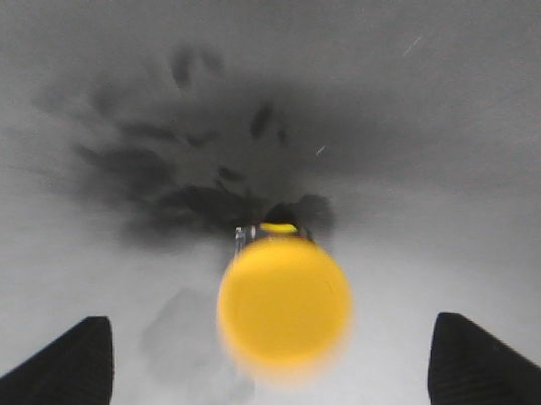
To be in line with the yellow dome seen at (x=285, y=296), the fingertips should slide 3 mm to the right.
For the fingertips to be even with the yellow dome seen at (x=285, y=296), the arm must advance 13 mm.
